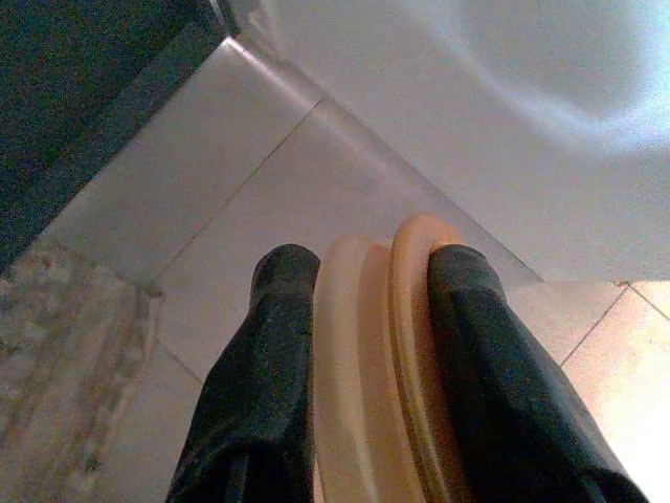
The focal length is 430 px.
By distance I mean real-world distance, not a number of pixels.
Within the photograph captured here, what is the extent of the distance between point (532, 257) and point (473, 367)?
66.5 cm

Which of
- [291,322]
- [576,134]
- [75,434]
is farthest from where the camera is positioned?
[75,434]

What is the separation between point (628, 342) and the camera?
0.668 meters

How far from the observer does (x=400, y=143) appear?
0.664m

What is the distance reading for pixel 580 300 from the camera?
26.51 inches

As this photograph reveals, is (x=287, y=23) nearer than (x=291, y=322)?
No

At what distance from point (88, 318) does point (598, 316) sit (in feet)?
2.615

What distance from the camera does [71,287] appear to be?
0.643 metres

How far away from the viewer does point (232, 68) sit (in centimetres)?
70.0

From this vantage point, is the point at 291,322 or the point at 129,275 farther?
the point at 129,275

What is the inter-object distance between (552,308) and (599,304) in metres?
0.079

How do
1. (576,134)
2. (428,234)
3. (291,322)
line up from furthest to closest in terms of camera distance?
(576,134) > (428,234) > (291,322)

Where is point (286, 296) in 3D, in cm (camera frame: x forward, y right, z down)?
(7.4, -0.9, 0.8)

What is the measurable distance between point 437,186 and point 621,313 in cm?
35.9

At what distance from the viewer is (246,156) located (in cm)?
69.5

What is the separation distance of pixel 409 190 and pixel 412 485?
0.646 m

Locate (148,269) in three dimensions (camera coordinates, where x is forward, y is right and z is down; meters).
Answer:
(0.672, -0.299, 0.031)

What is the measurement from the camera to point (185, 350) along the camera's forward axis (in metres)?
0.664

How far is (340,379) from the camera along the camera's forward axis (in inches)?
2.70

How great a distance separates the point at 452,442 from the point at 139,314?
26.65 inches

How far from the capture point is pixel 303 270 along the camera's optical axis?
0.083m

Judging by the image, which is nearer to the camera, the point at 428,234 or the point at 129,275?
the point at 428,234

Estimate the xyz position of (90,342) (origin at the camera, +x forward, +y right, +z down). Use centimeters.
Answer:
(64.0, -37.4, 13.9)
